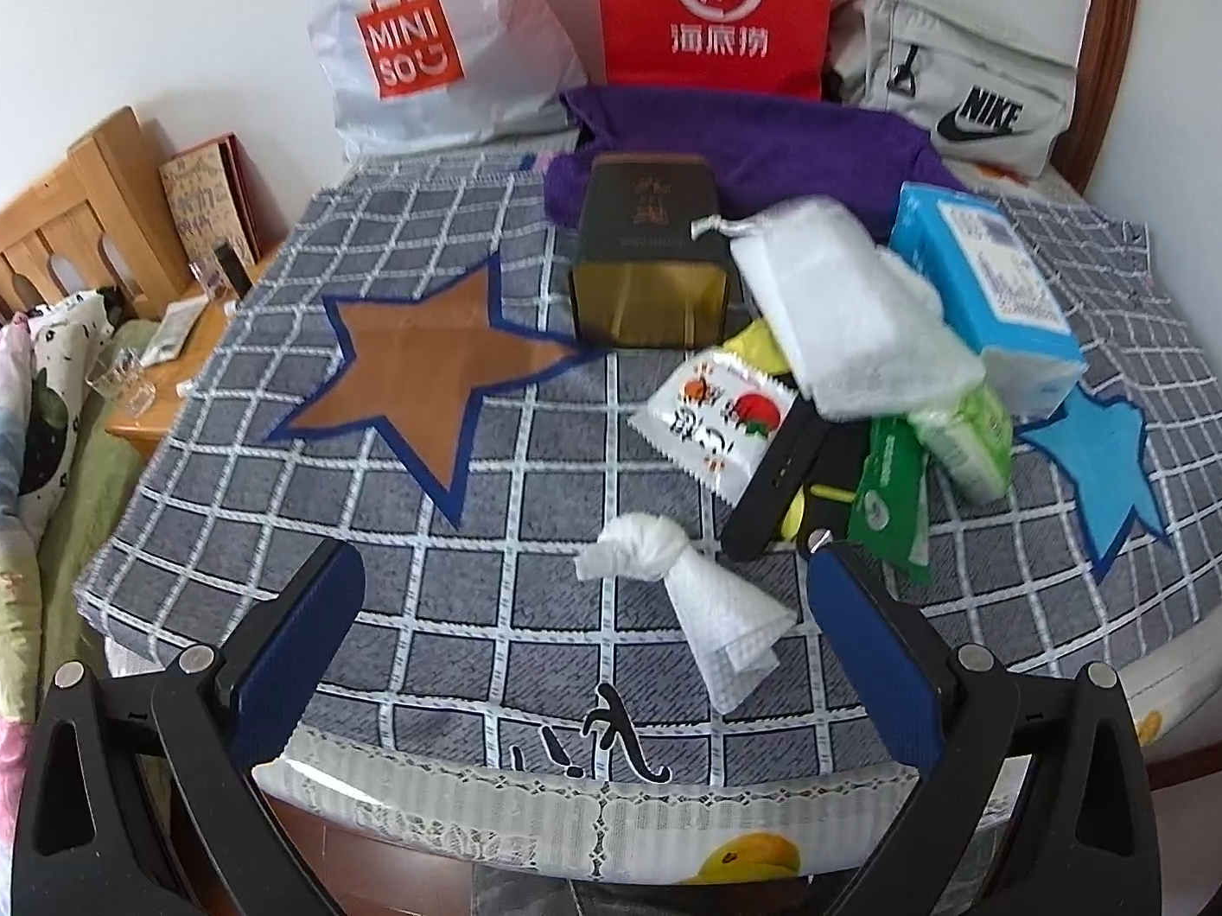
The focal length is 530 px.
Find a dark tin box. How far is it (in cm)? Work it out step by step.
Position in the image: (646, 263)
Opposite edges: (573, 249), (727, 254)
Apparent size = sqrt((727 - 573)^2 + (254 - 249)^2) = 154 px
Real size: about 7.7 cm
Distance = focal length * real size / apparent size = 530 * 7.7 / 154 = 26.5 cm
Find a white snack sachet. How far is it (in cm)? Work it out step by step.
Position in the image: (716, 418)
Opposite edges: (664, 381), (766, 450)
Apparent size = sqrt((766 - 664)^2 + (450 - 381)^2) = 123 px
Real size: about 5.7 cm
Distance = focal length * real size / apparent size = 530 * 5.7 / 123 = 24.6 cm
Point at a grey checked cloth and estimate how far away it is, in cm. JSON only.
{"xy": [457, 640], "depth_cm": 20.1}
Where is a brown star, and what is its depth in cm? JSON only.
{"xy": [431, 372], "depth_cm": 29.2}
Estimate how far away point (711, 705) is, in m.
0.176
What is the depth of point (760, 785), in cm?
15.5
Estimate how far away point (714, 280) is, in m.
0.253
